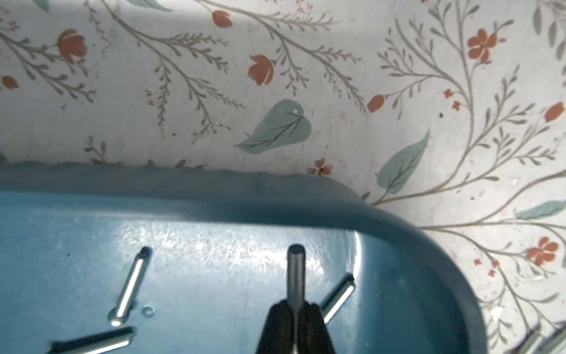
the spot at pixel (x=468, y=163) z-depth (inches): 5.4
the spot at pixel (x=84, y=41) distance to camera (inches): 4.8
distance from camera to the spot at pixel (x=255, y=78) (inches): 5.0
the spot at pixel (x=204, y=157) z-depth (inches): 5.4
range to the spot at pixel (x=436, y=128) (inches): 5.2
